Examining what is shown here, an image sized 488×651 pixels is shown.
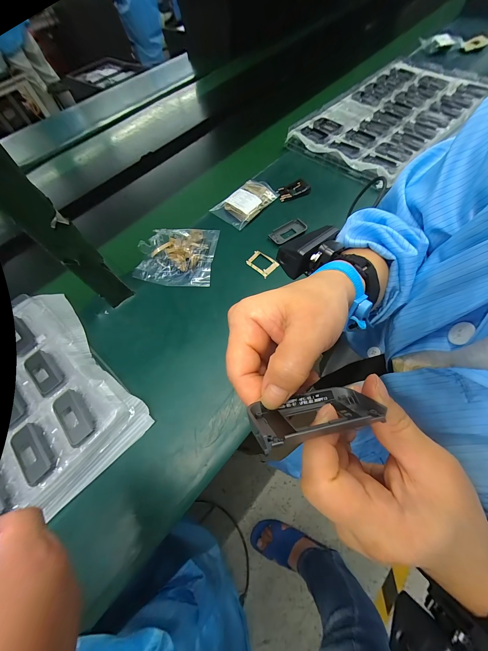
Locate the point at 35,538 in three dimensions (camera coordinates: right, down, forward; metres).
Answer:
(-0.143, 0.146, 0.158)

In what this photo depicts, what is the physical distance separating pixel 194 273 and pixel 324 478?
37.2 cm

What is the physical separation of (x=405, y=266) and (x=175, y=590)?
1.940ft

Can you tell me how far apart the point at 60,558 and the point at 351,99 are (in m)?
1.002

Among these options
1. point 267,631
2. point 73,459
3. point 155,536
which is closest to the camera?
point 155,536

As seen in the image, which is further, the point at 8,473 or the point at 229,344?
the point at 8,473

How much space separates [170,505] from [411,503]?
0.270 metres

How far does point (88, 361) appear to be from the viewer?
1.144ft

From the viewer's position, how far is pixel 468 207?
0.642 ft

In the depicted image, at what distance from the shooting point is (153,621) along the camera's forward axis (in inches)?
13.33

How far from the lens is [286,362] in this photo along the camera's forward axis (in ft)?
0.422

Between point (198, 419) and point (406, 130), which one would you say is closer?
point (198, 419)

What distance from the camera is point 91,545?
0.868ft

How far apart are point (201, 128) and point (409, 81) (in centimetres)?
61.5

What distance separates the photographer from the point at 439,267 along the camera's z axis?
20.1 centimetres

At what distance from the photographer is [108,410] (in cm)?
31.3

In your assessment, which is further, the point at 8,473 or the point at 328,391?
the point at 8,473

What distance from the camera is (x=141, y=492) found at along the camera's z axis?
29.1 centimetres

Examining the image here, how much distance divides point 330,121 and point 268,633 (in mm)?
1485

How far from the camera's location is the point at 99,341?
38.7cm

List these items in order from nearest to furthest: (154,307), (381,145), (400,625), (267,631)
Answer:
(400,625), (154,307), (381,145), (267,631)

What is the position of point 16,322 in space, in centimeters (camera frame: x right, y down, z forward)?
(-37.9, -0.5, 38.3)

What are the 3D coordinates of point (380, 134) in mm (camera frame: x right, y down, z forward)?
(324, -452, 546)
